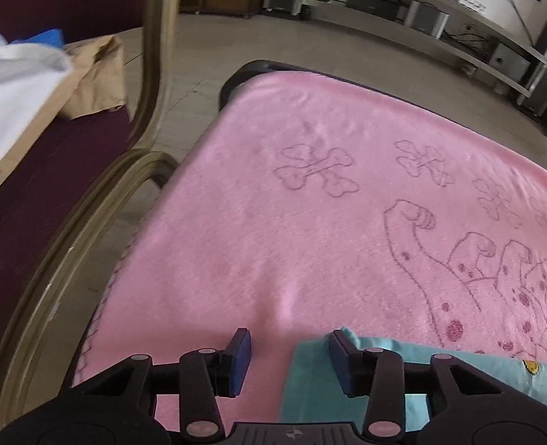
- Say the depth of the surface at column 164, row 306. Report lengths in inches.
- Maybe 6.6 inches.
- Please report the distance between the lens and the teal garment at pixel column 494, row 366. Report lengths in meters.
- It's about 0.153 meters away.
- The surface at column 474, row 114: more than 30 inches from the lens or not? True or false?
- True.
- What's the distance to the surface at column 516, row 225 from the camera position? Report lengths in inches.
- The camera is 10.1 inches from the surface at column 516, row 225.
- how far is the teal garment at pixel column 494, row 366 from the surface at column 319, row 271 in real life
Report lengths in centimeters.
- ~13.9 centimeters
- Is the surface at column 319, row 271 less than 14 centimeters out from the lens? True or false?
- False.
